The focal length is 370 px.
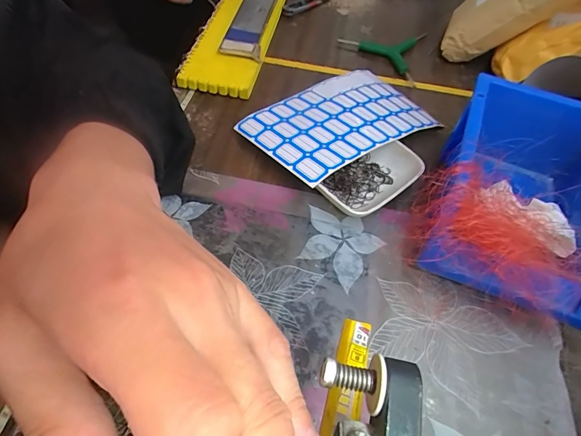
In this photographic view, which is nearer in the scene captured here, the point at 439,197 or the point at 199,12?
the point at 439,197

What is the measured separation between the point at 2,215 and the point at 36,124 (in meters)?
0.165

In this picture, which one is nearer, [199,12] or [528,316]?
[528,316]

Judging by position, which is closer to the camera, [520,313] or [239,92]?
[520,313]

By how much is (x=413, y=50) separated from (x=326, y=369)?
475 mm

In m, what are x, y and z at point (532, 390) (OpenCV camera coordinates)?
(0.164, 0.116, 0.251)

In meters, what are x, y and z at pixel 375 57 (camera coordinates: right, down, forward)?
(0.108, -0.204, 0.469)

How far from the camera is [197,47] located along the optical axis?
426mm

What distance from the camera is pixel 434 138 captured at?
39.4cm

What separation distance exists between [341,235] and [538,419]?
17.8 centimetres

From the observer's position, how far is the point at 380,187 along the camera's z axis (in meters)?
0.342

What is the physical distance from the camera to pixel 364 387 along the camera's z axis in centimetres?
12.4

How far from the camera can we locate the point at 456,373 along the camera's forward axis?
254mm

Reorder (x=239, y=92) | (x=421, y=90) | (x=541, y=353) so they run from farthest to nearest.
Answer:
(x=421, y=90) → (x=239, y=92) → (x=541, y=353)

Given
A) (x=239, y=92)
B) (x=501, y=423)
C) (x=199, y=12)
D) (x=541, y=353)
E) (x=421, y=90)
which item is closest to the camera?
(x=501, y=423)

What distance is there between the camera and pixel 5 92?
22.1 centimetres

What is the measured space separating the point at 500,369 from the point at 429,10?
52.2cm

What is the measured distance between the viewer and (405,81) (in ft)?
1.459

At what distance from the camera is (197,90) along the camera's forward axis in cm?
40.3

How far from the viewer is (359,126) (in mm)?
352

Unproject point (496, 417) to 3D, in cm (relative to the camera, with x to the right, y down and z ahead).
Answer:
(13.3, 12.9, 24.0)

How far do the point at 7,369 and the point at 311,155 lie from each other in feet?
0.851

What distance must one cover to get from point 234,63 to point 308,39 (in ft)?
0.442
